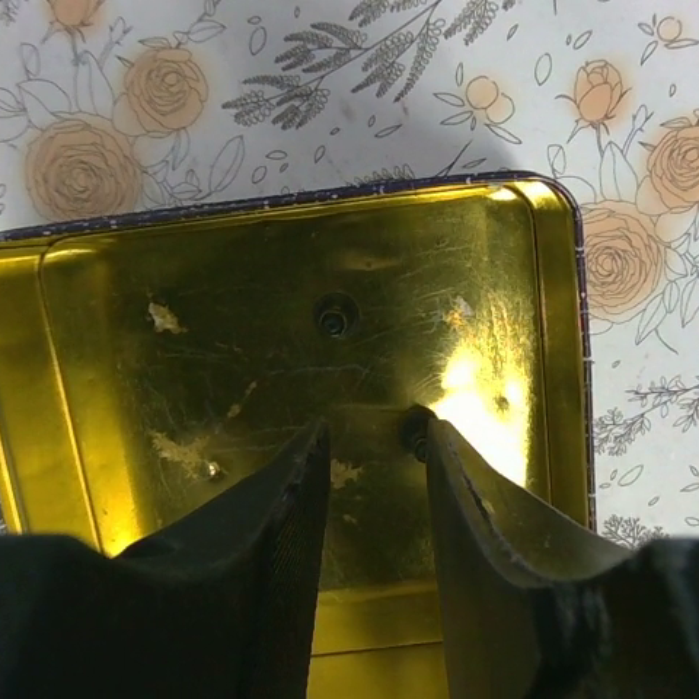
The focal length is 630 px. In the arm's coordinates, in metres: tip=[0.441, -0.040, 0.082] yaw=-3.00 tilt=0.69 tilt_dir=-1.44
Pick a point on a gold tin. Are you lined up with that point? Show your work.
Gold tin: pixel (185, 328)
Going straight down, the gripper lands at: (380, 370)
Gap right in the image ~ -0.067 m
Gap up in the image ~ 0.016 m
Image right, in the arm's axes = (cos(yaw), sin(yaw)) = (cos(-3.00), sin(-3.00)) = (-0.990, -0.141)
Image up, in the arm's axes = (-sin(yaw), cos(yaw)) = (0.141, -0.990)
Move = gap right * image right + gap up * image up = -0.067 * (-0.990, -0.141) + 0.016 * (0.141, -0.990) = (0.069, -0.006) m
New position = tip + move = (0.441, -0.040) + (0.069, -0.006) = (0.510, -0.046) m
Length of the move = sqrt(0.069**2 + (-0.006)**2) = 0.069 m
Lined up (within 0.02 m)? 0.069 >= 0.02, so no
